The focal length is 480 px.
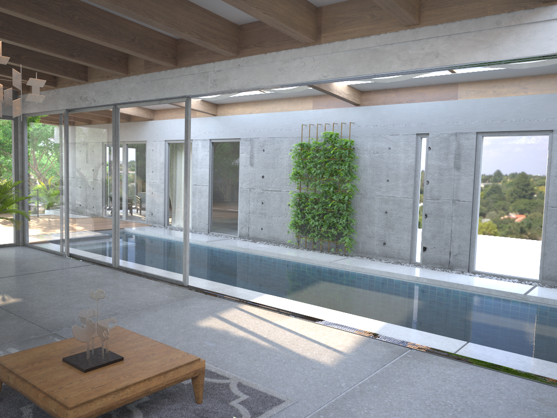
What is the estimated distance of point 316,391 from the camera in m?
3.81

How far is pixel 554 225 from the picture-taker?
769 centimetres

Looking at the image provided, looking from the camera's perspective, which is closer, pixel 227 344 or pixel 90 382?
pixel 90 382

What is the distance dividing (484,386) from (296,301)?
3055 mm

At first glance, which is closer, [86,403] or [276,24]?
[86,403]

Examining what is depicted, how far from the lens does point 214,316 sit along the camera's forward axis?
567 cm

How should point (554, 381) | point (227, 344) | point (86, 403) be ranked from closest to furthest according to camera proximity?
point (86, 403) < point (554, 381) < point (227, 344)

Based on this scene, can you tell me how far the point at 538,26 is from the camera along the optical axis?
394cm

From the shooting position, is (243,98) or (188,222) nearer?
(188,222)

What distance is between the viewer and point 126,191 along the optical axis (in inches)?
312

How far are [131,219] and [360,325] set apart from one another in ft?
13.9

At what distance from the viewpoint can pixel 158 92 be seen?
7069mm

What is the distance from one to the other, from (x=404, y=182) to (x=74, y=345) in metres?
7.02

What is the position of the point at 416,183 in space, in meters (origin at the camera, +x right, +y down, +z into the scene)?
(2.61, -0.48, 9.14)

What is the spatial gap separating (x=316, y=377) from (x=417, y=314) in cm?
261

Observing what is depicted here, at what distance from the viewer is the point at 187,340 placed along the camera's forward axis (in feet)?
15.9

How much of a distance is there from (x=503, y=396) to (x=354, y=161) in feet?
21.2

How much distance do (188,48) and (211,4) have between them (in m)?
1.27

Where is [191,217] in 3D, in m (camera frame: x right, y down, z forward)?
(-2.39, 0.25, 13.21)

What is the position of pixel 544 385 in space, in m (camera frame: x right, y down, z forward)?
(2.23, 1.48, 4.04)

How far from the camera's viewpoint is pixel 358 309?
6.33 m

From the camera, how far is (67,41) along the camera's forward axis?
22.0 ft

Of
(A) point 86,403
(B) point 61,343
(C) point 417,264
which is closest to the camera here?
(A) point 86,403
